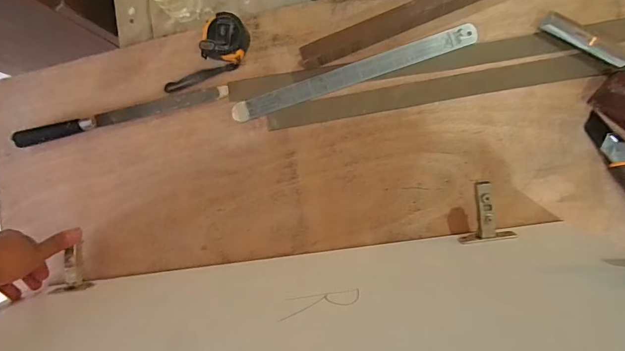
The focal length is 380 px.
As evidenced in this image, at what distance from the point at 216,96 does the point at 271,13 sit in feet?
0.46

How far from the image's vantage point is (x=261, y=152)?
517mm

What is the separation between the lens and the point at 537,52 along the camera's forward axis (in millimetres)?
476

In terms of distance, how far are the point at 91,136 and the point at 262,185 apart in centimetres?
26.6

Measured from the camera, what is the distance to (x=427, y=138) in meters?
0.49

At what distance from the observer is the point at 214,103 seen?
524mm

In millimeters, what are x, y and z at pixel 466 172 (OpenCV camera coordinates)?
(196, -4, 484)

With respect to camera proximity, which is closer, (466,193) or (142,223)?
(466,193)

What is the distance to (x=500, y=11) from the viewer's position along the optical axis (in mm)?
484

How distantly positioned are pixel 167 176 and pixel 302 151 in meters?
0.20

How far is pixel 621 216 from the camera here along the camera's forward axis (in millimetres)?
457

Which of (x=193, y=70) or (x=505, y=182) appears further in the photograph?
(x=193, y=70)

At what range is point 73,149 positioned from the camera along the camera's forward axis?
0.55 m

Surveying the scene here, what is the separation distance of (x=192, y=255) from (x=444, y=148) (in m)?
0.37

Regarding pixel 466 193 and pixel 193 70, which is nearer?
pixel 466 193

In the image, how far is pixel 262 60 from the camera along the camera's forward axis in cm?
51.6

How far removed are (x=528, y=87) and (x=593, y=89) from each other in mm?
75

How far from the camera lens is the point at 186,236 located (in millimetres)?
524

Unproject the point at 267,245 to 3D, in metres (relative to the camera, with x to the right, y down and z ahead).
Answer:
(-0.062, 0.096, 0.518)

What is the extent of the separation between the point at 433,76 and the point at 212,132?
0.31 meters

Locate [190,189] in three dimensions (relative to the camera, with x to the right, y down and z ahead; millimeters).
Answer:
(-171, 20, 523)
